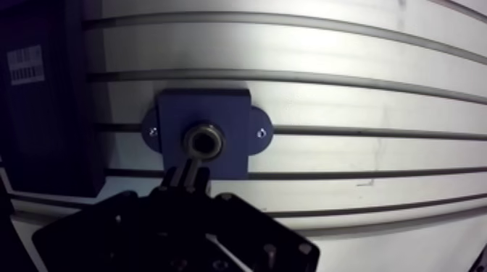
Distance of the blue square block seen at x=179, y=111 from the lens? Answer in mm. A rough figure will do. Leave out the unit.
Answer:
217
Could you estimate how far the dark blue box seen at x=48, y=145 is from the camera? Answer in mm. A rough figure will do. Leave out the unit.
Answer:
243
